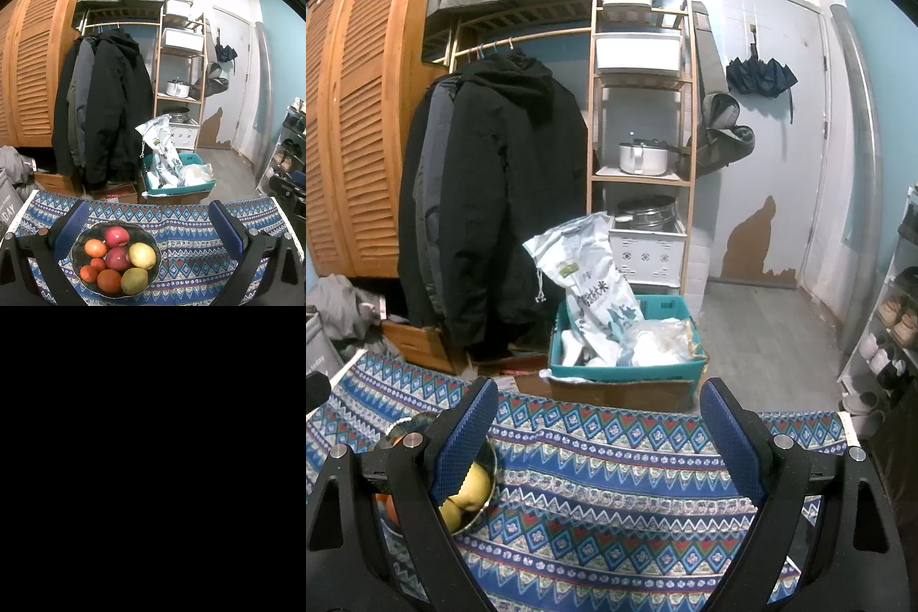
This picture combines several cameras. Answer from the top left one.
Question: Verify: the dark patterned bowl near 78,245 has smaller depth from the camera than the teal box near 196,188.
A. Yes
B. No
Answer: A. Yes

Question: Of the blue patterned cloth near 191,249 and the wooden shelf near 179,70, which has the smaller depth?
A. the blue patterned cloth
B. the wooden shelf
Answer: A. the blue patterned cloth

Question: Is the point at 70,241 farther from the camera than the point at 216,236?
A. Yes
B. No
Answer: B. No

